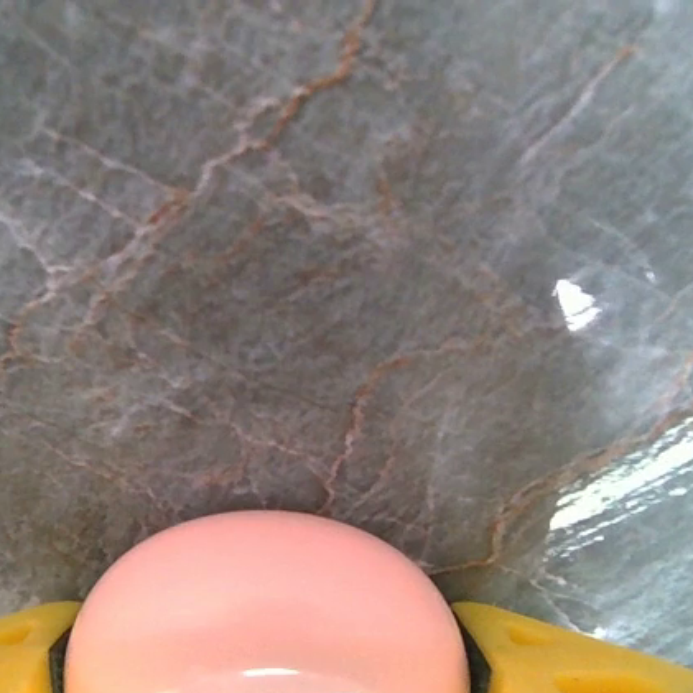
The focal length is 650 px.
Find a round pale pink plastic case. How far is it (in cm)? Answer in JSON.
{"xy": [254, 651], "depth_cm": 6.8}
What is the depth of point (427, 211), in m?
0.061
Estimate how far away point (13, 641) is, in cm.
7.8
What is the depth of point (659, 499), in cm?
7.9
